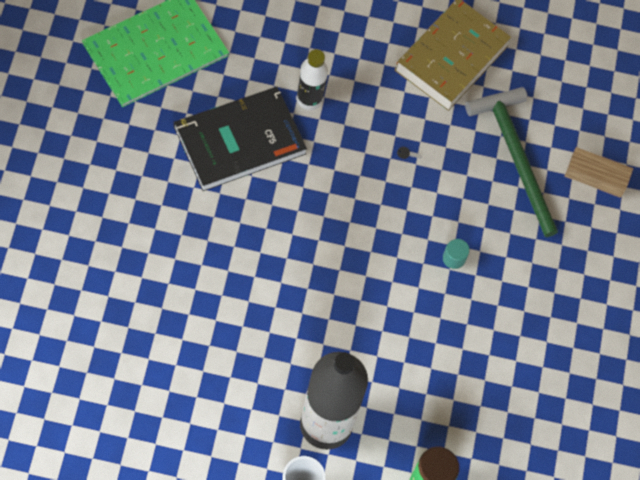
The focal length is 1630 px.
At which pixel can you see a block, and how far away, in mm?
(598,172), 2901 mm

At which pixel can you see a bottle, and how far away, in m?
[333,400], 2.470 m

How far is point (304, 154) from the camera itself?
114.27 inches

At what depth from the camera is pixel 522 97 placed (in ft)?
9.719

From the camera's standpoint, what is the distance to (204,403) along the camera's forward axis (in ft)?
8.865

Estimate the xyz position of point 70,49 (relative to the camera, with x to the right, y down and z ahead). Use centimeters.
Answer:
(-45.1, -34.4, 294.9)

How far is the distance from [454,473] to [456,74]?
2.544 ft

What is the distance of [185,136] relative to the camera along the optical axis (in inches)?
113.14

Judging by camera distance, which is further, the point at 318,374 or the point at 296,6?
the point at 296,6

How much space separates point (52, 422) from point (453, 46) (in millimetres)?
994

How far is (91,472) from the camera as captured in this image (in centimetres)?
263.9

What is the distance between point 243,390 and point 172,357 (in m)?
0.132

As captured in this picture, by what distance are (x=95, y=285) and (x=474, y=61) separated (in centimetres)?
80.1

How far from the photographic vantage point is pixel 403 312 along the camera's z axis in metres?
2.798

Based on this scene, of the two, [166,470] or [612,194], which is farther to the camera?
[612,194]

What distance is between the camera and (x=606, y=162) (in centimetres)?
291.1

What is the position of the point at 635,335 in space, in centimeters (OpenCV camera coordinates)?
(54.5, 16.5, 281.8)

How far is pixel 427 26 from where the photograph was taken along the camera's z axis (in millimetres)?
3032

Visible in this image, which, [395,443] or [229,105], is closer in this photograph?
[395,443]
